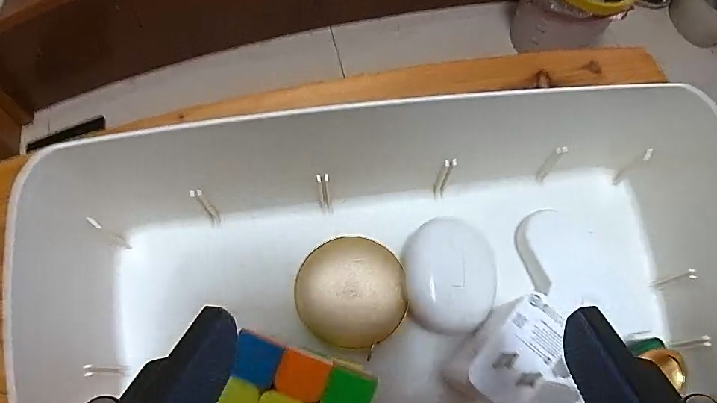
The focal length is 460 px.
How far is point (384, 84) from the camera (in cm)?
26.4
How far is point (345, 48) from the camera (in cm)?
105.2
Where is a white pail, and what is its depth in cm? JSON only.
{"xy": [703, 10], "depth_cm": 106.9}
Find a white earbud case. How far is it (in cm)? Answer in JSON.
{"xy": [449, 272], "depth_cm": 20.7}
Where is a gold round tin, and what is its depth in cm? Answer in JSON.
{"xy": [351, 291], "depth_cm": 20.4}
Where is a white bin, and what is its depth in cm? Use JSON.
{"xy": [22, 257], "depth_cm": 12.9}
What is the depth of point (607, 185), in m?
0.251
